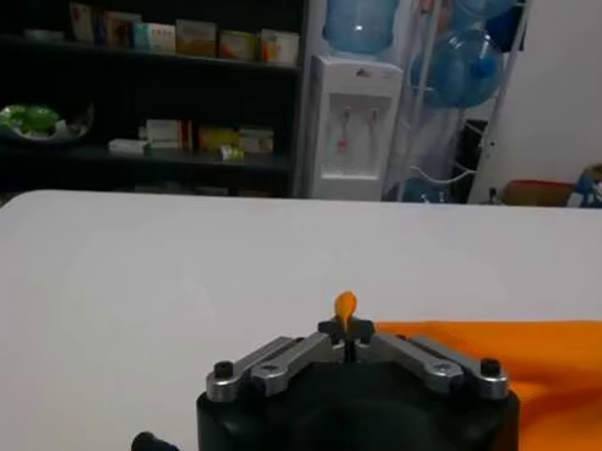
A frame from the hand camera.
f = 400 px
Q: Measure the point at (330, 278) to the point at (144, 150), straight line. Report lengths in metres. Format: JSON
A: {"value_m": 1.422}
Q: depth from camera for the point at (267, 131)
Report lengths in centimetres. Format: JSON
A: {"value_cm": 175.8}
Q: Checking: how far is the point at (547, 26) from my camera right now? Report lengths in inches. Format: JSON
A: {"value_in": 68.7}
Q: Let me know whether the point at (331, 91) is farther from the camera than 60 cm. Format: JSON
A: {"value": true}
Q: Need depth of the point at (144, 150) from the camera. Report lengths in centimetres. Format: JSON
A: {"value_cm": 162.6}
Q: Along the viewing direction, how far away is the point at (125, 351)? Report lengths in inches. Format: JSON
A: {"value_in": 12.2}
